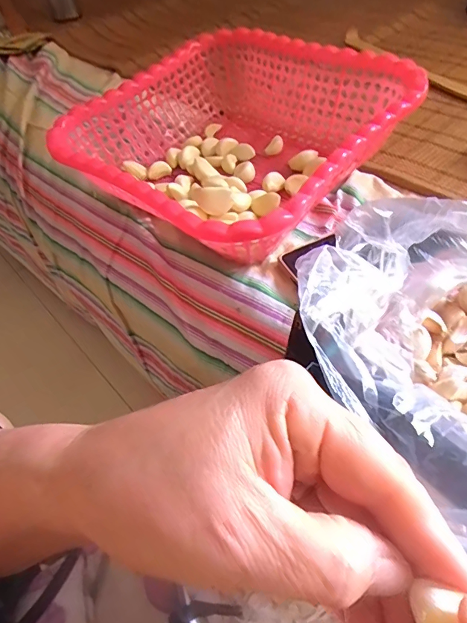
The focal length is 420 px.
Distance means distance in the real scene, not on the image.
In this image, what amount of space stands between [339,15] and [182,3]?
305 mm

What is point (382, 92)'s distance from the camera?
0.459 metres

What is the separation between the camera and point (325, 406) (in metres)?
0.134

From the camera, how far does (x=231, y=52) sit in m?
0.543

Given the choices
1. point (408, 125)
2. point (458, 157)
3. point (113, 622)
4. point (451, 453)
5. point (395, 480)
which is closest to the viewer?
point (395, 480)

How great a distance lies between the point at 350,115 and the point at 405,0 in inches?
19.66

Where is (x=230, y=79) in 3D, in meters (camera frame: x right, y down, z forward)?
(-0.004, -0.303, 0.555)

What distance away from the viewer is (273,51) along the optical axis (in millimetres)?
514

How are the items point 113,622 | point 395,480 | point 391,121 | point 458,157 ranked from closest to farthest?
point 395,480
point 113,622
point 391,121
point 458,157

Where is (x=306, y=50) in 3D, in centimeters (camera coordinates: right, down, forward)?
(8.4, -30.2, 49.1)

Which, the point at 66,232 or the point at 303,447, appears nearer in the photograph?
the point at 303,447

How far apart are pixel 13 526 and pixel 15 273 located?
0.947 metres

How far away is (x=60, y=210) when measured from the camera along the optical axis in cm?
51.5

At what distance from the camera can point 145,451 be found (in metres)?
0.131

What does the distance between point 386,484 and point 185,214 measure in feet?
0.843

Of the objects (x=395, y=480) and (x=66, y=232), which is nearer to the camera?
(x=395, y=480)

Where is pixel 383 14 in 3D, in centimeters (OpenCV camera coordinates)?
(26.9, -53.3, 76.2)

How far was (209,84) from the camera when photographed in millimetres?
551

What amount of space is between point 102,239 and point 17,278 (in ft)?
2.079

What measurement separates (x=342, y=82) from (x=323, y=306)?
1.154ft

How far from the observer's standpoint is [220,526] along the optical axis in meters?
0.115

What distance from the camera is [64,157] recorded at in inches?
15.81

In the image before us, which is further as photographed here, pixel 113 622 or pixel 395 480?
pixel 113 622
